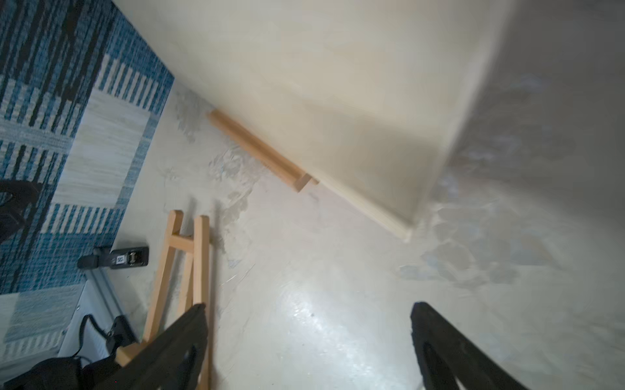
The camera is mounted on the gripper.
How far does the hand need to go straight ahead to be even with the easel? Answer in mm. Reply in plain English.
Answer: Along the gripper's pointing direction, the easel lies ahead of the fingertips by 181 millimeters.
Could you work out how far sideways the hand must move to line up with the easel? Answer in mm. Reply in plain English.
Answer: The left/right gap between the gripper fingers and the easel measures 169 millimeters left.
